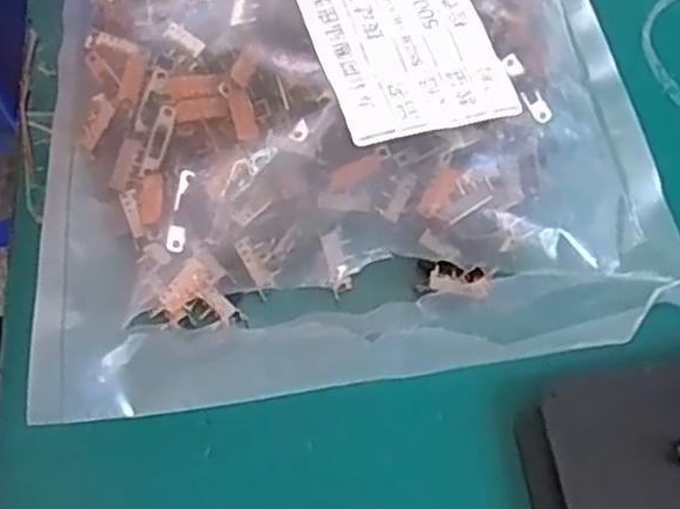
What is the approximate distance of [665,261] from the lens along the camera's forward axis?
0.224 m

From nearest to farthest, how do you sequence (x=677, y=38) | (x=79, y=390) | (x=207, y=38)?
(x=79, y=390)
(x=207, y=38)
(x=677, y=38)

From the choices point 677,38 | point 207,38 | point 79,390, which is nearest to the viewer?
point 79,390

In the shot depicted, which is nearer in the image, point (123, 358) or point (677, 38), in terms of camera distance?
point (123, 358)

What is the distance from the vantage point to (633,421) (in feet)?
0.729

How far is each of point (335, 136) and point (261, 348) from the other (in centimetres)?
6.4

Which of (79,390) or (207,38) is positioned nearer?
(79,390)

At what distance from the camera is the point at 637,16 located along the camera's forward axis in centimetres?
27.2

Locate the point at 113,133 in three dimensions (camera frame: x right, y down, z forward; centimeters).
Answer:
(-6.8, -3.6, 23.4)

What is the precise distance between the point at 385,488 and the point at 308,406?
1.12 inches

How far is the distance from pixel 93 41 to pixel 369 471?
0.151 meters

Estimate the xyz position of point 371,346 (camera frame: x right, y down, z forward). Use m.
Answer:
(0.008, 0.024, 0.228)

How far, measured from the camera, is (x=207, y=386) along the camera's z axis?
0.223 metres

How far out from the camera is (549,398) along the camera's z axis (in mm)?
224

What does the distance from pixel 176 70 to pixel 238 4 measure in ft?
0.088

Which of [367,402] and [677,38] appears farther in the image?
[677,38]

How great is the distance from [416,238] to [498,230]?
2.3 cm

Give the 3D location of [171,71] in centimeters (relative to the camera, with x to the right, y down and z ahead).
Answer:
(-5.1, -5.5, 23.3)

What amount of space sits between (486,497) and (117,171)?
134mm

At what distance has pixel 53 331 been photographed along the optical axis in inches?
8.41

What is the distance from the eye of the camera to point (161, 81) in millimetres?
233

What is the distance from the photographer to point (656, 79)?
0.264 metres

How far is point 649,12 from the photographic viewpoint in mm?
274
